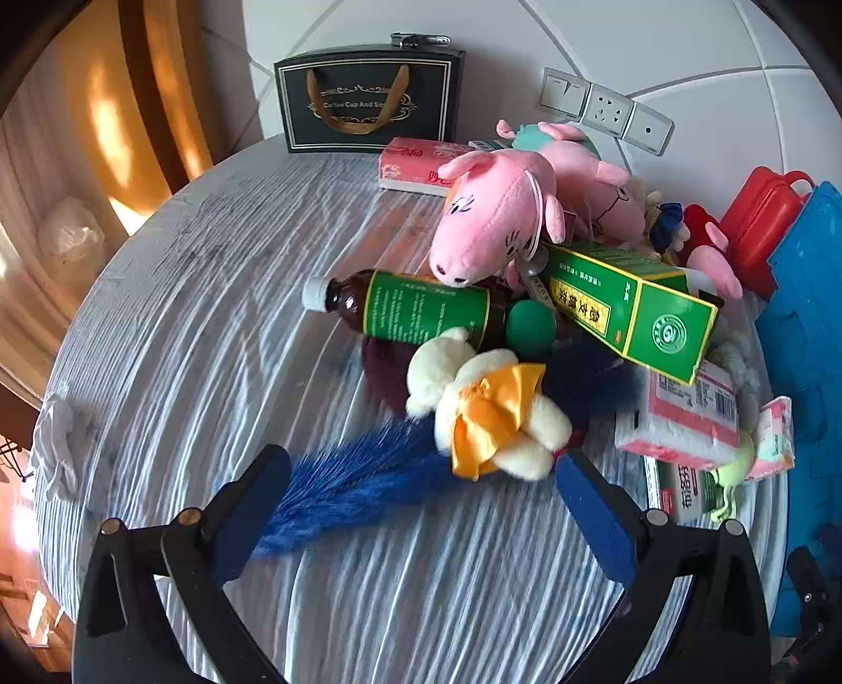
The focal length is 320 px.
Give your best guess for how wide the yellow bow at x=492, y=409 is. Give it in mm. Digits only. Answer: 35
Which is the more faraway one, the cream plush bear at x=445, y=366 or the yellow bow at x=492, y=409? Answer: cream plush bear
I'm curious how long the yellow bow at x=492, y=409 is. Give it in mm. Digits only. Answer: 64
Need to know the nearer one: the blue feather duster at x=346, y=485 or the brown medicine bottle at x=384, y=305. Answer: blue feather duster
